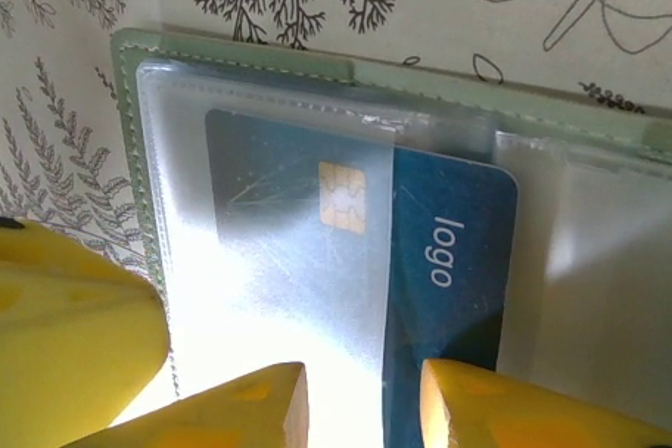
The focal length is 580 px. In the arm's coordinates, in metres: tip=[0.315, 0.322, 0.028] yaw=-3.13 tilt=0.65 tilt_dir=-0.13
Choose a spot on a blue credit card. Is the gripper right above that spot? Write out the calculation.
Blue credit card: at (451, 242)
Spot straight below the gripper: (389, 366)
Error right in the picture ≈ 0.011 m
Error up in the picture ≈ 0.027 m
Picture right, in the arm's axes = (cos(yaw), sin(yaw)) = (cos(-3.13), sin(-3.13)) = (-1.000, -0.012)
Picture up, in the arm's axes = (-sin(yaw), cos(yaw)) = (0.012, -1.000)
Move = error right · picture right + error up · picture up = 0.011 · (-1.000, -0.012) + 0.027 · (0.012, -1.000) = (-0.011, -0.027) m
Goal = tip + move = (0.315, 0.322) + (-0.011, -0.027) = (0.304, 0.295) m
Length of the move = √((-0.011)² + (-0.027)²) = 0.029 m
Lined up (within 0.02 m)? 0.029 ≥ 0.02, so no
